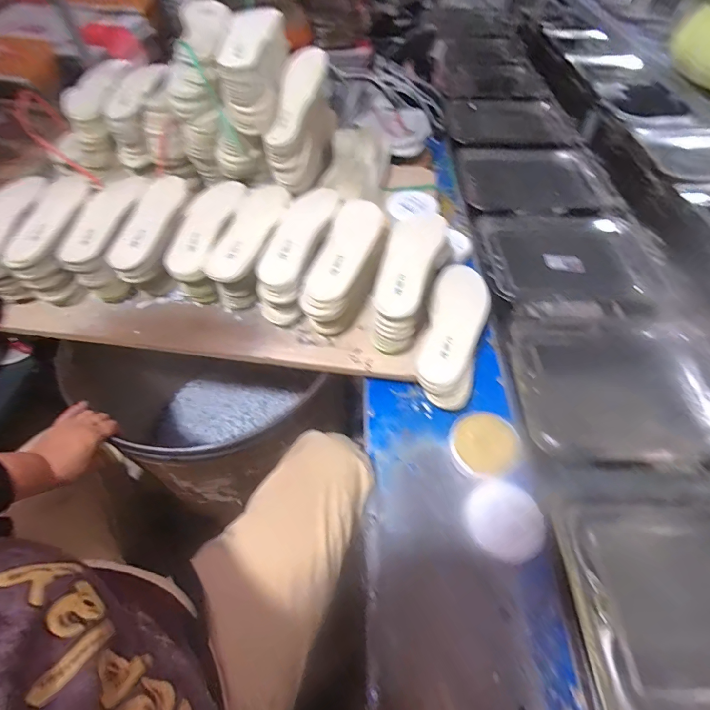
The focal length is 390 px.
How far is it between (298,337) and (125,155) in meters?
0.54

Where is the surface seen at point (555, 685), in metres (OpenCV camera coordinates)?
(0.232, 0.383, 0.451)

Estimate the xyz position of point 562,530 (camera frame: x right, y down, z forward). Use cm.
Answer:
(27.2, 23.0, 51.0)

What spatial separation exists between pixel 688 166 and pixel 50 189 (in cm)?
159.5

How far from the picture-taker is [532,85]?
140.8cm

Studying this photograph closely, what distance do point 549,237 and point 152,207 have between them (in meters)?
0.81

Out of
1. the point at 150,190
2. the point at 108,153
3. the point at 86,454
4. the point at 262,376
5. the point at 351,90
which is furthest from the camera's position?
the point at 262,376

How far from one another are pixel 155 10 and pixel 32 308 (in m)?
0.80

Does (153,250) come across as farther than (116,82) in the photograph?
No

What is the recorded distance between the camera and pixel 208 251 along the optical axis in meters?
0.65

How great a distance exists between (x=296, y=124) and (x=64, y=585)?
0.74 m

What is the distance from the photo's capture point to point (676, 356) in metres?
0.68

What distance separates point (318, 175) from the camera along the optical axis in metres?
0.81

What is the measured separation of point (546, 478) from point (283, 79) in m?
0.83

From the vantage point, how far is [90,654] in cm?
22.4

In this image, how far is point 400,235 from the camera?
67.9 centimetres

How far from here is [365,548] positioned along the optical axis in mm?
529

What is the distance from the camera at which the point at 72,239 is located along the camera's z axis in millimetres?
660

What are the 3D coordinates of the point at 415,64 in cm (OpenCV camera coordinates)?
(17.8, -85.1, 114.2)

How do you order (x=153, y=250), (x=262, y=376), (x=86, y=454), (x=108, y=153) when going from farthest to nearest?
1. (x=262, y=376)
2. (x=108, y=153)
3. (x=153, y=250)
4. (x=86, y=454)

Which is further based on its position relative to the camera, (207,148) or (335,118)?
(335,118)

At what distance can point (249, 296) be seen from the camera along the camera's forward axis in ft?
2.23

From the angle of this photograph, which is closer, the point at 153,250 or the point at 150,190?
the point at 153,250
